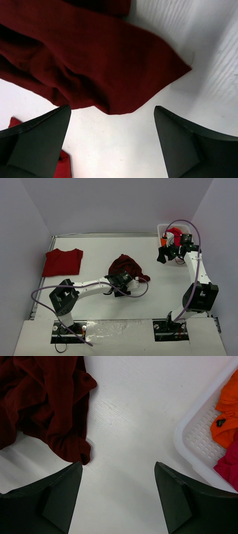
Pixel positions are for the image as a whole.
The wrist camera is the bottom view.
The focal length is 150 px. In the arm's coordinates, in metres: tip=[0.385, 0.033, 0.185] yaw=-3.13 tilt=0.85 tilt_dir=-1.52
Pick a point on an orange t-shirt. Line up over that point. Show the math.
Orange t-shirt: pixel (226, 411)
Spot straight below the gripper: (122, 453)
Gap right in the image ≈ 0.211 m
Gap up in the image ≈ 0.084 m
Image right, in the arm's axes = (cos(yaw), sin(yaw)) = (cos(-3.13), sin(-3.13)) = (-1.000, -0.012)
Image up, in the arm's axes = (-sin(yaw), cos(yaw)) = (0.012, -1.000)
Move = gap right × image right + gap up × image up = 0.211 × (-1.000, -0.012) + 0.084 × (0.012, -1.000) = (-0.210, -0.087) m
New position = tip + move = (0.385, 0.033) + (-0.210, -0.087) = (0.175, -0.054) m
Distance to move = √((-0.210)² + (-0.087)²) = 0.227 m
Lined up already (within 0.02 m)? 0.227 ≥ 0.02, so no
